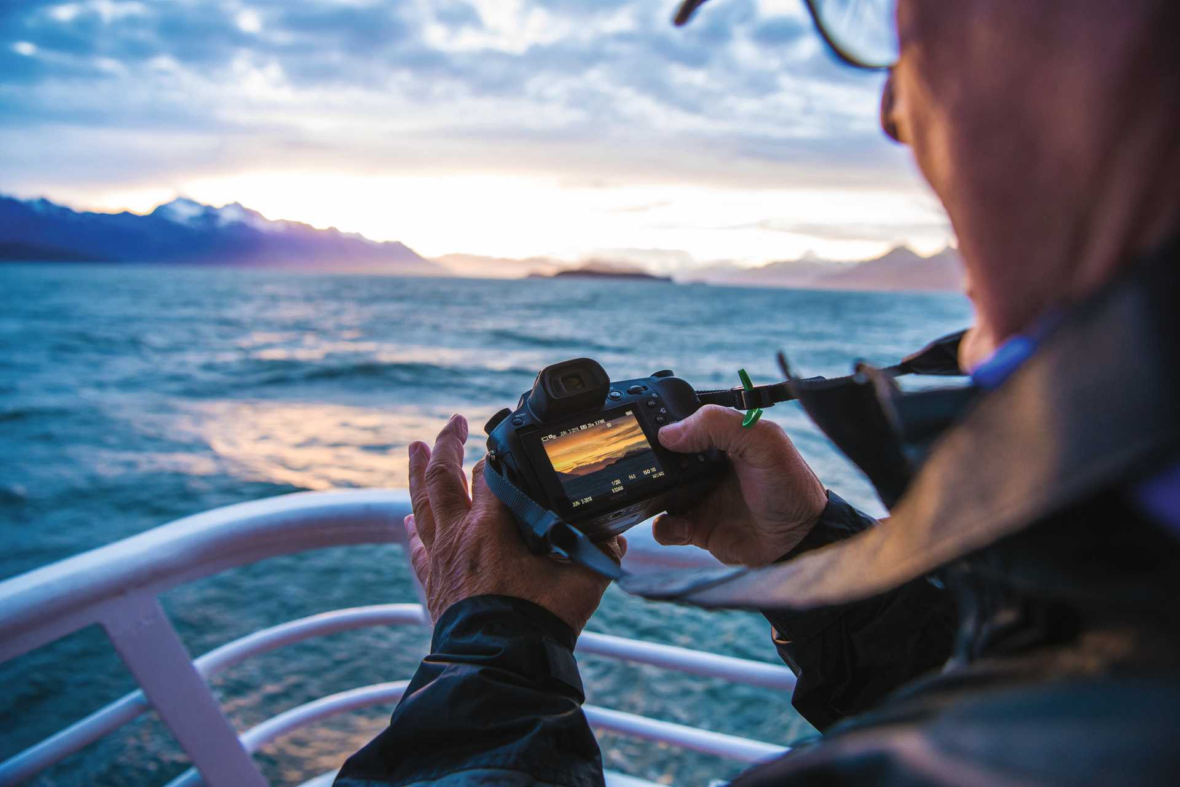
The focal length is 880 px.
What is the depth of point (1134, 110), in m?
0.230
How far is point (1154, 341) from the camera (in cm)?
21.7
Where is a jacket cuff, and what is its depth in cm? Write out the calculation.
Location: (817, 538)
Edges: (786, 643), (846, 502)
Apparent span = √((846 − 786)² + (643 − 502)²) = 153 px
True span ≈ 8.7 cm
Distance from the camera = focal length × true span / apparent span = 880 × 8.7 / 153 = 50.0 cm
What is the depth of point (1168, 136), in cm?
22.8
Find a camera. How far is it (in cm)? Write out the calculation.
Location: (598, 450)
Edges: (487, 440), (726, 459)
Apparent span = √((726 − 487)² + (459 − 440)²) = 240 px
True span ≈ 14.0 cm
Distance from the camera = focal length × true span / apparent span = 880 × 14.0 / 240 = 51.3 cm
